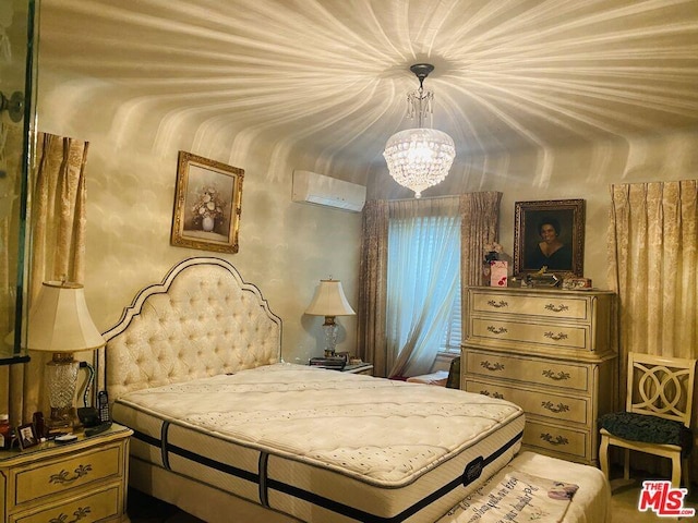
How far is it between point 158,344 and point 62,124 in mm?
1572

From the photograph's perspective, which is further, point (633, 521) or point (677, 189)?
point (677, 189)

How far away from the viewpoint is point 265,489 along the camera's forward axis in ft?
7.49

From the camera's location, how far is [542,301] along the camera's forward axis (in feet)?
13.3

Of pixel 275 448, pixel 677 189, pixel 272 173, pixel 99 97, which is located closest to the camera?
pixel 275 448

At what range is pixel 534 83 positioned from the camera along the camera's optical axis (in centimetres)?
301

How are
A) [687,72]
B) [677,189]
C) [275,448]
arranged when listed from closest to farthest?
1. [275,448]
2. [687,72]
3. [677,189]

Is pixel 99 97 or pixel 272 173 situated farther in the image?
pixel 272 173

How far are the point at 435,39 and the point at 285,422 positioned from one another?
7.00 feet

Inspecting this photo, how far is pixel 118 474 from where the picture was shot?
8.91 feet

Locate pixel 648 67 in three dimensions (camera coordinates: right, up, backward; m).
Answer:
(1.64, 1.07, -2.73)

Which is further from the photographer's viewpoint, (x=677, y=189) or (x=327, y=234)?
(x=327, y=234)

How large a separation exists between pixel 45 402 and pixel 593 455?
3.77 meters

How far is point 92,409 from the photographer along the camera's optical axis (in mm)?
2791

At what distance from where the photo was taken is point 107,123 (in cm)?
335

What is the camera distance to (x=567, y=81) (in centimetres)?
296

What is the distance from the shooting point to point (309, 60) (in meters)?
2.79

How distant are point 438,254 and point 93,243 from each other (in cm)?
326

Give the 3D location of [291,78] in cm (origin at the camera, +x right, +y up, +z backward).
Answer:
(-35, 113, -307)

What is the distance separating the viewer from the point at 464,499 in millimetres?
2379

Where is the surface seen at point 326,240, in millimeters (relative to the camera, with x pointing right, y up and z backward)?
(-234, 223, -5215)

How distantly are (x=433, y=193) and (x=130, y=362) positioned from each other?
3.36 meters

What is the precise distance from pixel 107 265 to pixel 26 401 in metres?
0.95
